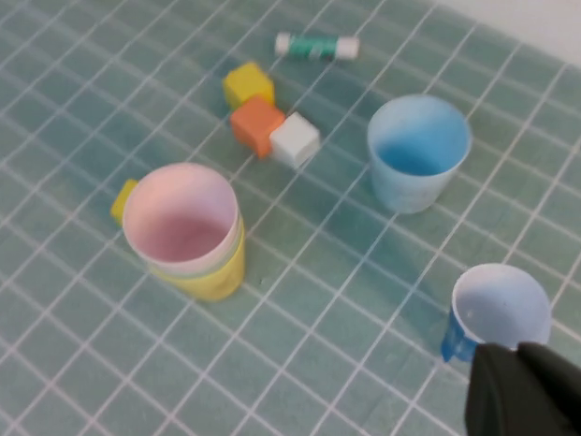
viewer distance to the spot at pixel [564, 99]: 57cm.
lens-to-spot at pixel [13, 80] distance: 61cm.
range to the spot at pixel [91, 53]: 63cm.
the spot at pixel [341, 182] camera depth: 54cm.
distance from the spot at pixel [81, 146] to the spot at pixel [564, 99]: 48cm.
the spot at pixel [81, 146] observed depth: 57cm.
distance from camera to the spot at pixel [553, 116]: 56cm.
